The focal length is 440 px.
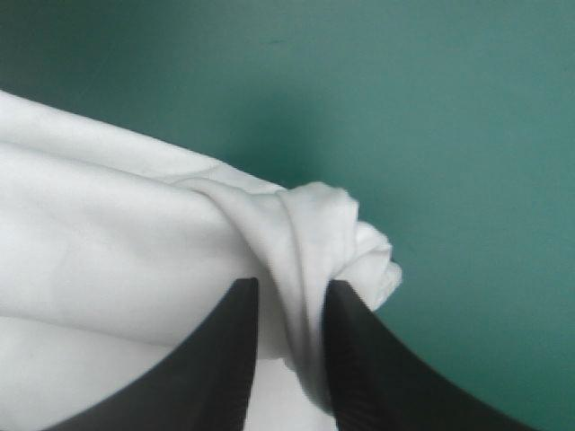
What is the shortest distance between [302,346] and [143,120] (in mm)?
97

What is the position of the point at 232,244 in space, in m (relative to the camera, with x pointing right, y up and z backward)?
(-0.016, -0.015, -0.134)

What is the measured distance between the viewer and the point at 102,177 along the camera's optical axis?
0.135m

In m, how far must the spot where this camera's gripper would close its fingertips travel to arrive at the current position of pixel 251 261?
0.021

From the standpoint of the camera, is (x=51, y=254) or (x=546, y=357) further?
(x=546, y=357)

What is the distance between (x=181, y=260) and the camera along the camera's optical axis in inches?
5.44

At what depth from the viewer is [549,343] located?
0.598ft

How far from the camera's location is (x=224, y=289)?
0.139 meters

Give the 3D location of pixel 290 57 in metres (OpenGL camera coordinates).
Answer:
(0.001, 0.049, -0.159)

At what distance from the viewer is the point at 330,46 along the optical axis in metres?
0.158

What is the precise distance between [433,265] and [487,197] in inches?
1.29

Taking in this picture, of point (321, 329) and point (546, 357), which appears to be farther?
point (546, 357)

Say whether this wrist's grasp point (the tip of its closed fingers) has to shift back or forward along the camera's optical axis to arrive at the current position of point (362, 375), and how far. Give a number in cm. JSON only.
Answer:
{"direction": "back", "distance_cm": 4.6}

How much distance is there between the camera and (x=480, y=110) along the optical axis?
0.539 ft

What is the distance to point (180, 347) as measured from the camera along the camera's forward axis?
0.084 meters

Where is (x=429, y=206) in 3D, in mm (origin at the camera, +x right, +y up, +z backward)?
(54, -5, -170)

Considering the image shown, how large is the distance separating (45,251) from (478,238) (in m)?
0.153

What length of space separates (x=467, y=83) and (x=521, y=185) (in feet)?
0.146

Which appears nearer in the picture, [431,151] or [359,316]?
[359,316]

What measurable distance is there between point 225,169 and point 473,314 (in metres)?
0.114

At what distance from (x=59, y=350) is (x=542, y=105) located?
19.6cm

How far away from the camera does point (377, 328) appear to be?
9.2 centimetres

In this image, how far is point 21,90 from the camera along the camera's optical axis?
0.157 meters

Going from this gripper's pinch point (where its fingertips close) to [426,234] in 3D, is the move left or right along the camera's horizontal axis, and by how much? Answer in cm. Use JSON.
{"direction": "right", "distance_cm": 5.3}

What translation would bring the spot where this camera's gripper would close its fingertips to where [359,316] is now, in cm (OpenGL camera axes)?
(1.4, 0.6, 2.6)

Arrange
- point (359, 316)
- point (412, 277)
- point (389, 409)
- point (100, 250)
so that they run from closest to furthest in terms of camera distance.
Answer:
point (389, 409) < point (359, 316) < point (100, 250) < point (412, 277)

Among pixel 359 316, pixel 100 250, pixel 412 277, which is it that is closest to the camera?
pixel 359 316
